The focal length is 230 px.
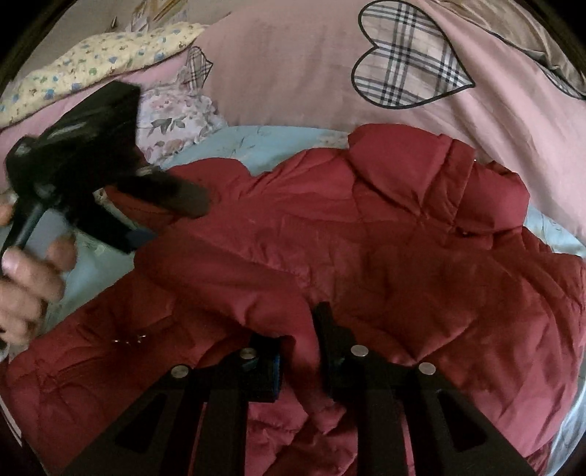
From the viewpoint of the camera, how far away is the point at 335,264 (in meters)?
0.18

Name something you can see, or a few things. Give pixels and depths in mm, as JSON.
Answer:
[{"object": "blue sheet", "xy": [256, 143], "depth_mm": 406}, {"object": "pink duvet", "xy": [293, 73], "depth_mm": 322}, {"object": "red padded jacket", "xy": [366, 234], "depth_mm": 210}]

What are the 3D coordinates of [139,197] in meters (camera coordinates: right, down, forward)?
(-0.064, -0.022, 0.074)

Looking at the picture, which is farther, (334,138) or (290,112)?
(290,112)

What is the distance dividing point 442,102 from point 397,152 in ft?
0.44

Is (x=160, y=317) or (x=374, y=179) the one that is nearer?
(x=160, y=317)

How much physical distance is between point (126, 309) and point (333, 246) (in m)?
0.21

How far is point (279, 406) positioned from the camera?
117mm

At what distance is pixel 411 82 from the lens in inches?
9.19

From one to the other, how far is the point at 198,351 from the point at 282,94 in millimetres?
446

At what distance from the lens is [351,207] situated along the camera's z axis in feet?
0.78

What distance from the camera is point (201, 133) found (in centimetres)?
50.2

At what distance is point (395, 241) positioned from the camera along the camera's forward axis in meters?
0.20

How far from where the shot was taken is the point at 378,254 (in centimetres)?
18.8

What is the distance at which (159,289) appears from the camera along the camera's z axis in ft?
0.61

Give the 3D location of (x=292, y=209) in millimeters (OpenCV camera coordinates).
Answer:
(-5, -42, 229)

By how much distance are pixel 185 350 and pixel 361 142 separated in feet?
0.96

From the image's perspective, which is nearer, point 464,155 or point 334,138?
point 464,155
